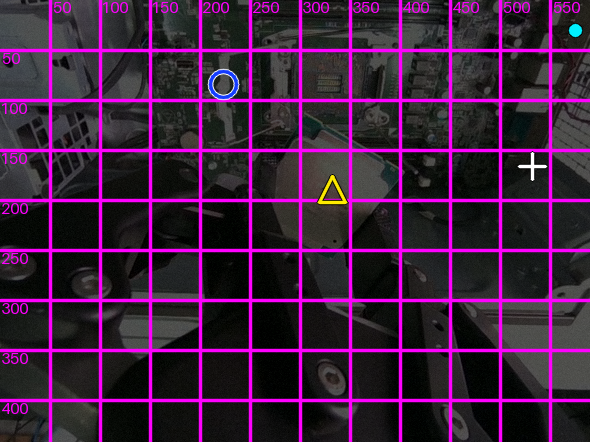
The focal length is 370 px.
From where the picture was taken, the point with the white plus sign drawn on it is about 28.4cm away.
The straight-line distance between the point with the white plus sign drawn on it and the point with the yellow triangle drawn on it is 22.5cm.
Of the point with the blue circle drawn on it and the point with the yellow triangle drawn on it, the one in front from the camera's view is the point with the yellow triangle drawn on it.
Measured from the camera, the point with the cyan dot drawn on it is 24.3cm away.
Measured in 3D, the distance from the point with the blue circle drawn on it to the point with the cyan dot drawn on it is 23.8cm.
